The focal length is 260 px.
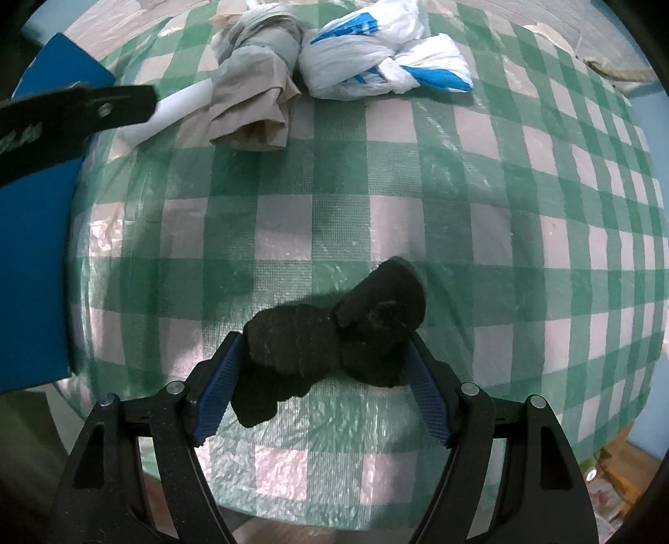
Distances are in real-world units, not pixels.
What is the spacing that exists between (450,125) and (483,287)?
8.5 centimetres

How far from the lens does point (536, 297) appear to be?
10.1cm

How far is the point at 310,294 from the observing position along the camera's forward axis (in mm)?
109

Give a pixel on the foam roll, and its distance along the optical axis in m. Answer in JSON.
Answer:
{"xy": [180, 107], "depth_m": 0.112}

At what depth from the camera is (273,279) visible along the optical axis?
110 mm

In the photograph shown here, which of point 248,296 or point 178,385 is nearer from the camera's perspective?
point 178,385

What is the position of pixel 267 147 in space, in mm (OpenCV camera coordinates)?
(-27, -59, 111)

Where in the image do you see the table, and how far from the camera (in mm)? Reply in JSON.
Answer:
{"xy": [460, 209], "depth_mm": 108}

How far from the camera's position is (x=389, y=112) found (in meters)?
0.112

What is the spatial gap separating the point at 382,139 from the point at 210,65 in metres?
0.123

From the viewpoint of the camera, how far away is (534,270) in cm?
10.2

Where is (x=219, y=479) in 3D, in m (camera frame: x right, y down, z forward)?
(-0.059, 0.119, 0.103)

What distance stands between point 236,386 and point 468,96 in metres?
0.198

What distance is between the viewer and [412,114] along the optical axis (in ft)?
0.364

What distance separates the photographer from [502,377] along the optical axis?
0.333ft

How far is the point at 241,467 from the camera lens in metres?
0.104

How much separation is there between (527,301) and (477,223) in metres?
0.049
